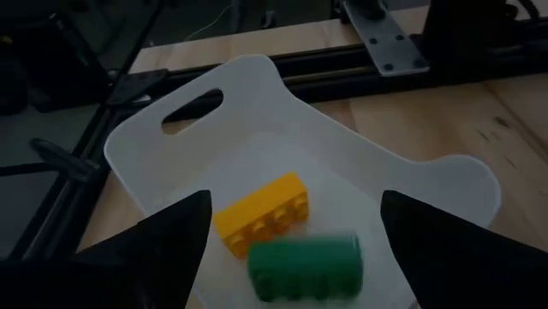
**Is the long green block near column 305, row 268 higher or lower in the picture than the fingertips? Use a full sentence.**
In the picture, the long green block near column 305, row 268 appears lower than the fingertips.

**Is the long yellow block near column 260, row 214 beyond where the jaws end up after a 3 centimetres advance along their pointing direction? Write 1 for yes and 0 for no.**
1

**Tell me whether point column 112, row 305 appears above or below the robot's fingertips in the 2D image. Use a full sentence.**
Point column 112, row 305 appears below the robot's fingertips in the 2D image.

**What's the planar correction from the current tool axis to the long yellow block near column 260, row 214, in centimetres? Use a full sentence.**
To center the long yellow block near column 260, row 214 on the tool axis, the gripper moves 2.0 centimetres to the left and 3.8 centimetres down.

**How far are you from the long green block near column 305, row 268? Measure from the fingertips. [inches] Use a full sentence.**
The straight-line distance between the gripper tips and the long green block near column 305, row 268 is 1.9 inches.

